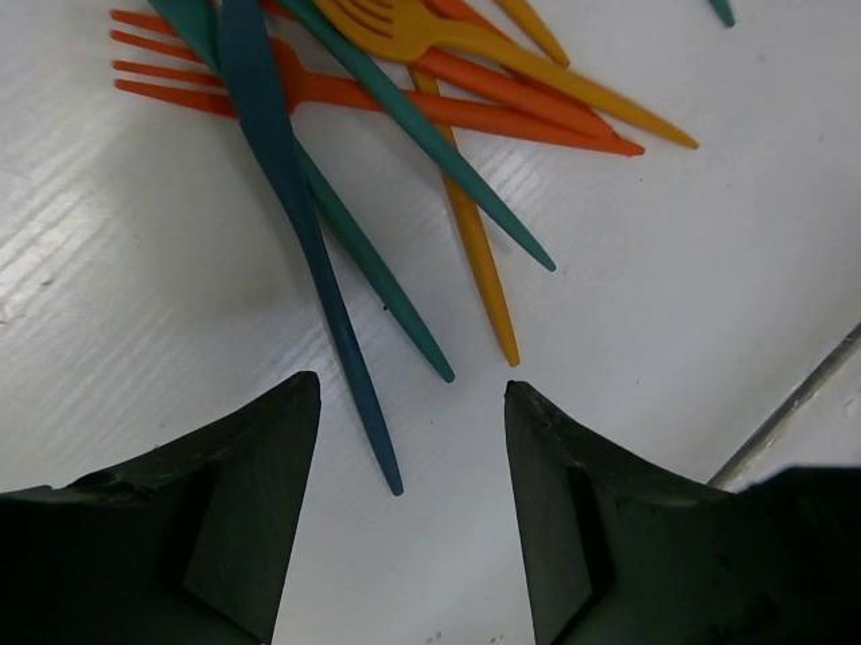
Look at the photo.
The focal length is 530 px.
Which way, right or left, must a person slide the teal spoon seen at 193,19 in this image to put it in line with the gripper?
right
Is the gap between the gripper fingertips and the dark blue knife seen at 249,67 at most 5 cm, measured in a straight line?
no
If the gripper were moved 2.5 cm forward, would its fingertips stop short of the teal spoon seen at 193,19?
yes
